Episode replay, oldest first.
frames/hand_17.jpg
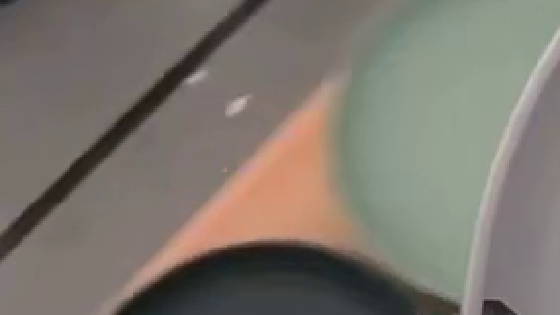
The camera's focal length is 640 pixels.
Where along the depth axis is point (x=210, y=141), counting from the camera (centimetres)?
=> In this image, the depth of point (x=210, y=141) is roughly 168.7 centimeters.
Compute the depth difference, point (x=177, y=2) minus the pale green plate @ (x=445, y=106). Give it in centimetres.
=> Subtracting the depth of the pale green plate @ (x=445, y=106) from that of point (x=177, y=2) gives 173.9 centimeters.
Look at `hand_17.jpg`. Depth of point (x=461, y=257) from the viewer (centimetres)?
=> In camera coordinates, point (x=461, y=257) has a depth of 28.4 centimeters.
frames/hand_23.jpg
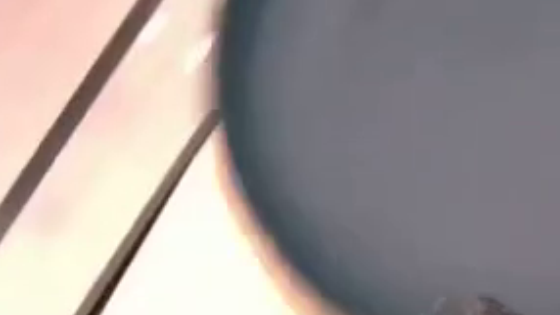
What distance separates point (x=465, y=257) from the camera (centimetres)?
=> Looking through the camera, point (x=465, y=257) is about 18.4 centimeters away.
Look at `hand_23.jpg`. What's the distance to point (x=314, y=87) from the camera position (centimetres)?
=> The distance between the lens and point (x=314, y=87) is 22.3 centimeters.
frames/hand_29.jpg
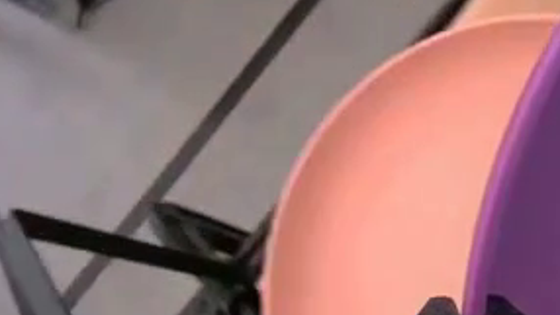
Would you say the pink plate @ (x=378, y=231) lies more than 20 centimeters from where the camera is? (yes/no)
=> Yes
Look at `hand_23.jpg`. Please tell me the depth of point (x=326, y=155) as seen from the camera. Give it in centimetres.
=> Point (x=326, y=155) is at a depth of 21.4 centimeters.
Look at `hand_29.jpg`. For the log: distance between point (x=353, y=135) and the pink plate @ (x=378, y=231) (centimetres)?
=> Measured in 3D, the distance from point (x=353, y=135) to the pink plate @ (x=378, y=231) is 4.7 centimeters.
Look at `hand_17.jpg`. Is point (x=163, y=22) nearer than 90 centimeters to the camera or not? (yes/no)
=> No
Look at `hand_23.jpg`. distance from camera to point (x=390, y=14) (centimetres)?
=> By my estimate, point (x=390, y=14) is 22.1 centimeters from the camera.
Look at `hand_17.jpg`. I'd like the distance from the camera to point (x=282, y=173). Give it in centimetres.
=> Looking through the camera, point (x=282, y=173) is about 35.3 centimeters away.
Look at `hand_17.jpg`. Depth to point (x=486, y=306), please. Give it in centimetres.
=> The distance from the camera to point (x=486, y=306) is 9.2 centimeters.
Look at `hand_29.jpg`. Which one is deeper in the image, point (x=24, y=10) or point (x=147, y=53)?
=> Ranking point (x=147, y=53) and point (x=24, y=10) by depth, the farther comes out as point (x=24, y=10).
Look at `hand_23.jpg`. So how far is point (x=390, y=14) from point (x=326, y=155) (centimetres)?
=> The actual distance between point (x=390, y=14) and point (x=326, y=155) is close to 5.4 centimeters.
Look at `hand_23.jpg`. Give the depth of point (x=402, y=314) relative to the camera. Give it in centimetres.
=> The camera sees point (x=402, y=314) at a depth of 18.3 centimeters.
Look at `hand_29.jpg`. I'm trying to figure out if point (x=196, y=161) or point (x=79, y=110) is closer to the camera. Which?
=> In the comparison between point (x=196, y=161) and point (x=79, y=110), the closer to the camera is point (x=196, y=161).
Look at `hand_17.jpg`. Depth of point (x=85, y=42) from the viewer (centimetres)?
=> The camera sees point (x=85, y=42) at a depth of 213.9 centimeters.
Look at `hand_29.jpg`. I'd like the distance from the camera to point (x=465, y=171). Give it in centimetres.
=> Along the camera's viewing axis, point (x=465, y=171) is 28.6 centimeters out.
